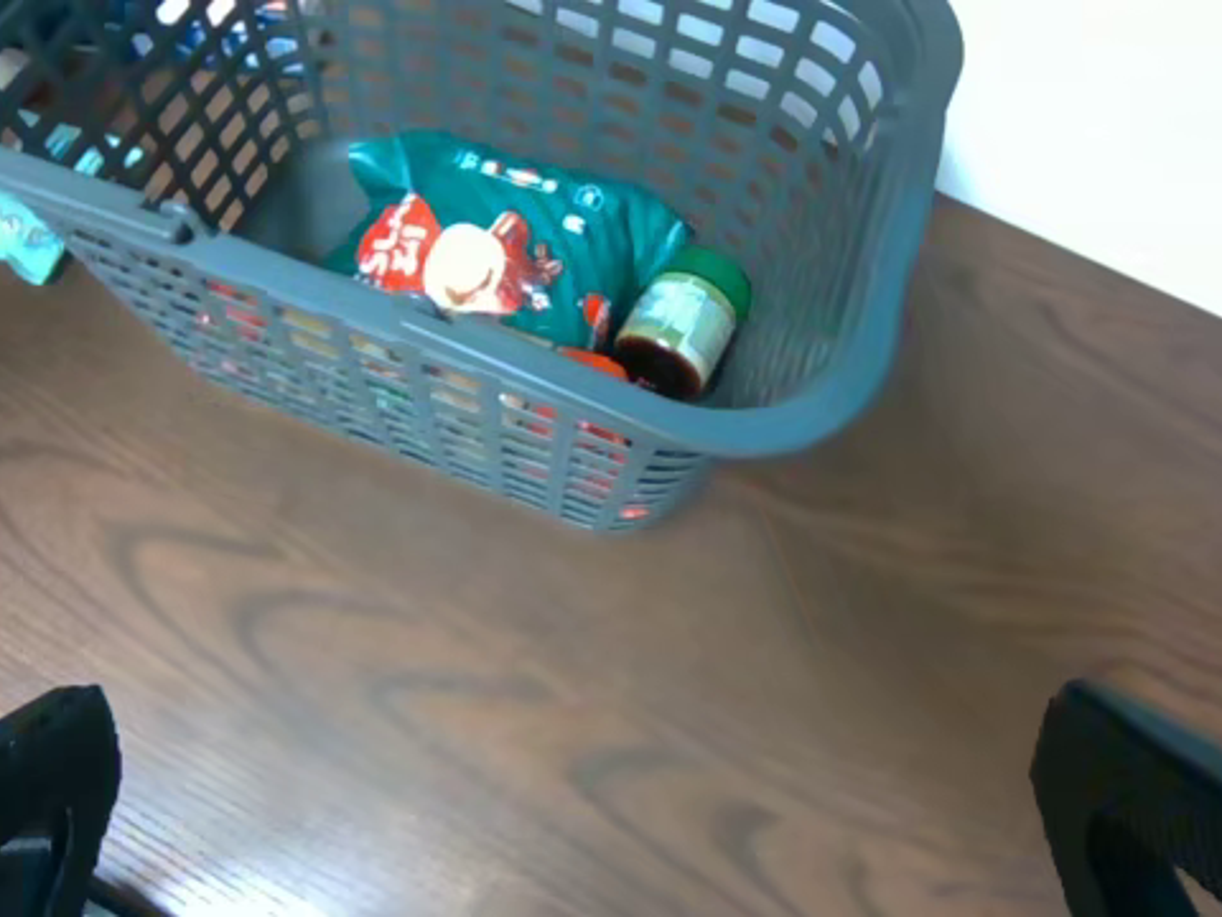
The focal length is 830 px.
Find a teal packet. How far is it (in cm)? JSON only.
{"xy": [533, 243], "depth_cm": 52.6}
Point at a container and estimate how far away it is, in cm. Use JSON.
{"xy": [742, 103], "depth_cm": 49.6}
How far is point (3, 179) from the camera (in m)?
0.309
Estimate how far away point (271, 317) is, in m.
0.376
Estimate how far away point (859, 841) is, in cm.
50.4
